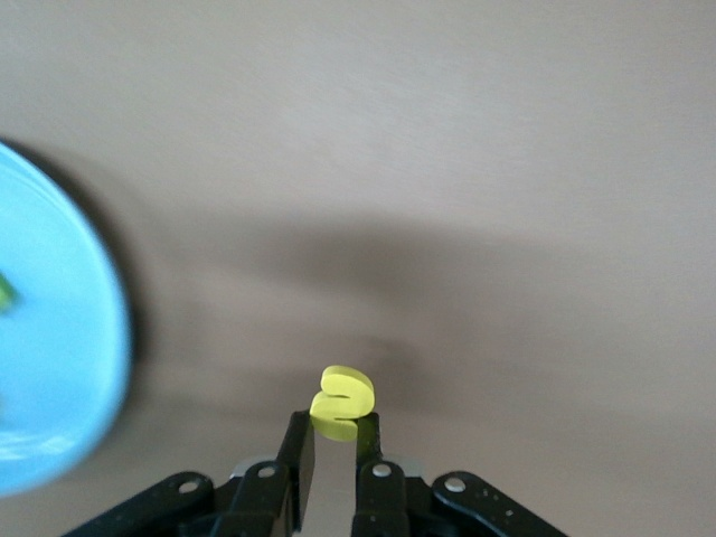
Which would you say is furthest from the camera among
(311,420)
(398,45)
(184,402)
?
(184,402)

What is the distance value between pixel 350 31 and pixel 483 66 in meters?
0.064

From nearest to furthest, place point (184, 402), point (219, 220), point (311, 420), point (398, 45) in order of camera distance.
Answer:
point (311, 420)
point (398, 45)
point (219, 220)
point (184, 402)

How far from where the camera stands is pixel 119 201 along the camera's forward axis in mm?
221

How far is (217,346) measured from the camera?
0.773ft

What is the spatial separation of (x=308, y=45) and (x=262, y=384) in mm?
175

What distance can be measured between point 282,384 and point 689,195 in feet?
0.751

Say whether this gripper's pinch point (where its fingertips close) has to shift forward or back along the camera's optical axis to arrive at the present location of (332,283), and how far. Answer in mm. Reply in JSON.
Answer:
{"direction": "forward", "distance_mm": 62}

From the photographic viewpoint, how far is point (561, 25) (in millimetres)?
196

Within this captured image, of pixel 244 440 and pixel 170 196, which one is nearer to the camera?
pixel 170 196

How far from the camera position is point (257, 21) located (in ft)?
0.659

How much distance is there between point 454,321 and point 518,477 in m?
0.101

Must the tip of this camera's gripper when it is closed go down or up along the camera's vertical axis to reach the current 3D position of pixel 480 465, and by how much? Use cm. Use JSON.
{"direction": "down", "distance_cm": 4.7}

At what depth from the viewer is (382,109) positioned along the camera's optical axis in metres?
0.207

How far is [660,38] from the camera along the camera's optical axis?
0.196 m

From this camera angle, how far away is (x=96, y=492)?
0.258 metres

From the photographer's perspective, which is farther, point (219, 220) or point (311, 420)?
point (219, 220)

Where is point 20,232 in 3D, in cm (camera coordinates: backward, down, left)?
(-21.9, -2.1, 17.4)

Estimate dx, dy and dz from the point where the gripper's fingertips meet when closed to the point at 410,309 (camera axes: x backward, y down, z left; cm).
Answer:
(-6.3, -4.3, -3.6)

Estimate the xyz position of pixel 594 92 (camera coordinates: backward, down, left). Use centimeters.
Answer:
(-20.2, -8.5, -11.0)

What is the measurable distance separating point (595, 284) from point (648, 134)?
76 mm

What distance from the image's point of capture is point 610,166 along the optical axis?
0.209 meters

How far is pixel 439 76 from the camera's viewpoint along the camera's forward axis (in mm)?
203

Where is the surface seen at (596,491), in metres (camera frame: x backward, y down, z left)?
(-0.246, 0.125, -0.135)

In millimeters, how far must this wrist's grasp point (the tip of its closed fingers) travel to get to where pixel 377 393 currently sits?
77

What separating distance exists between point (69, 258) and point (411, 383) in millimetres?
189

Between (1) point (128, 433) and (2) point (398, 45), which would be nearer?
(2) point (398, 45)
